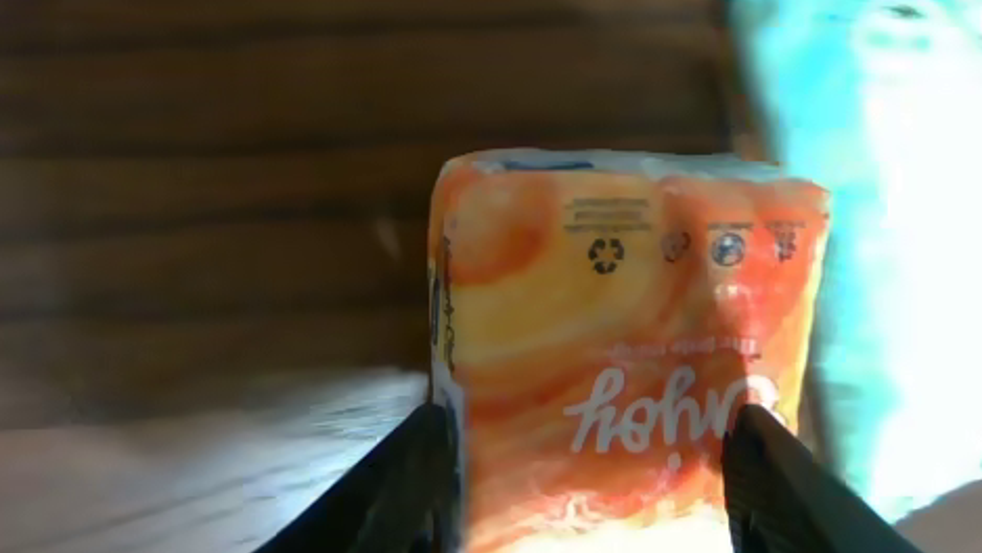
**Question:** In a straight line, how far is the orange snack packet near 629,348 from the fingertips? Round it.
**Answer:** My estimate: 2 centimetres.

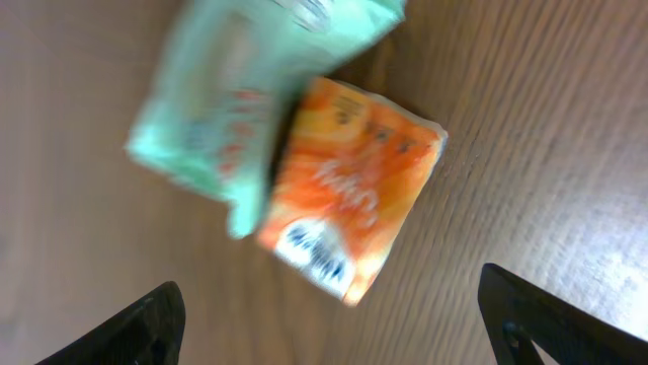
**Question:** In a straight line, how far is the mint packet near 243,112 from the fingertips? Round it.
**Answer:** My estimate: 8 centimetres.

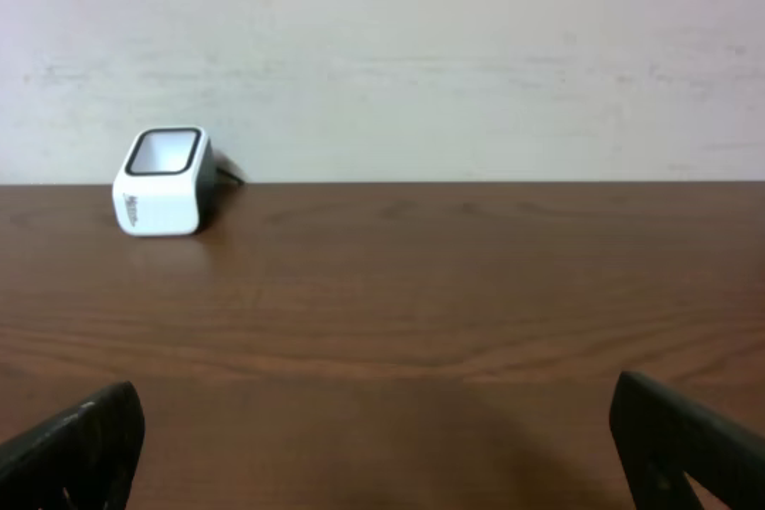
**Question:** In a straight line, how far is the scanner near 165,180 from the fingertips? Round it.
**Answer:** My estimate: 44 centimetres.

